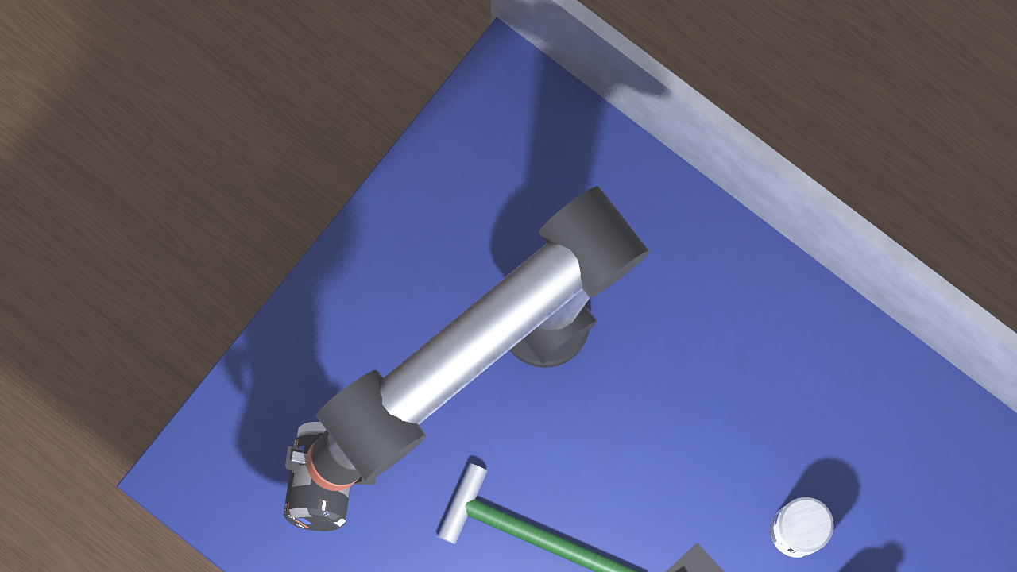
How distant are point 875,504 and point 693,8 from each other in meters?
1.17

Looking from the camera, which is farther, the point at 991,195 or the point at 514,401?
the point at 991,195

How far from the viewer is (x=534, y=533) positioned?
12.105 ft

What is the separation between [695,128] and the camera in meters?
3.61

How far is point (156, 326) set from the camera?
4479 mm

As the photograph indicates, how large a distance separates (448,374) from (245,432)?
50.4cm

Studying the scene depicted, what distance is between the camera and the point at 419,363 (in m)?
3.34

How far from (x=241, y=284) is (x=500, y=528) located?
0.97 metres

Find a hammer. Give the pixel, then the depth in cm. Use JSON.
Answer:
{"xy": [516, 527], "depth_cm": 369.1}

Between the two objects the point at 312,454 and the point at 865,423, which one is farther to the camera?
the point at 865,423

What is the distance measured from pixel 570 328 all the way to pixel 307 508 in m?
0.43

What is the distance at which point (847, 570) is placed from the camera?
3712 millimetres

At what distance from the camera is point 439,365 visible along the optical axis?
3.33 meters

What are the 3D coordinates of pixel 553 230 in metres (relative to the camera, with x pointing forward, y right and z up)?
(3.334, 0.056, 0.068)

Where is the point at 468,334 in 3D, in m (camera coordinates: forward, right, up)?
(3.330, -0.050, -0.060)

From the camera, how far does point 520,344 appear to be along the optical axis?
3724mm

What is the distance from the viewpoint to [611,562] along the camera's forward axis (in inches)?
145.13

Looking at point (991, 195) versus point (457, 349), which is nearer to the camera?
point (457, 349)
